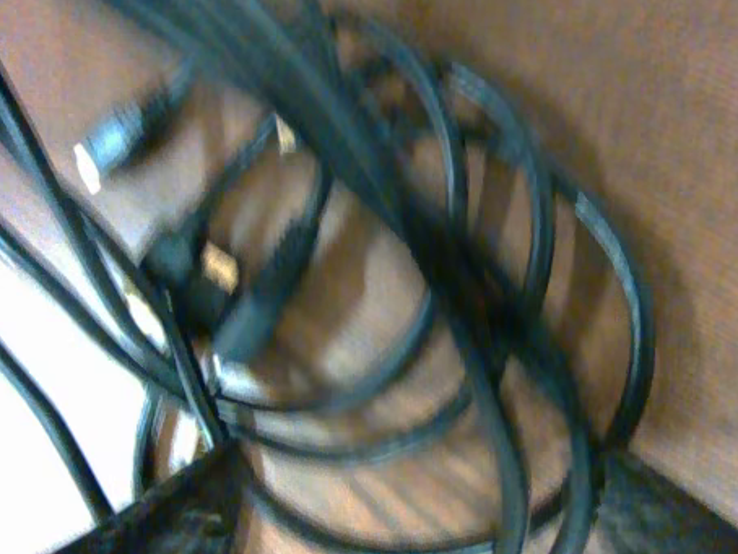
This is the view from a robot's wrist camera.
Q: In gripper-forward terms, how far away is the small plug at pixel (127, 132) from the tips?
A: Approx. 11.0 centimetres
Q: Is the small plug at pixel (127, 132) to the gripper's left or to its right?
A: Left
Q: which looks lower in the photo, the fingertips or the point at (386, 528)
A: The point at (386, 528)
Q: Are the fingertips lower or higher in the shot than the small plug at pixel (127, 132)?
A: Lower
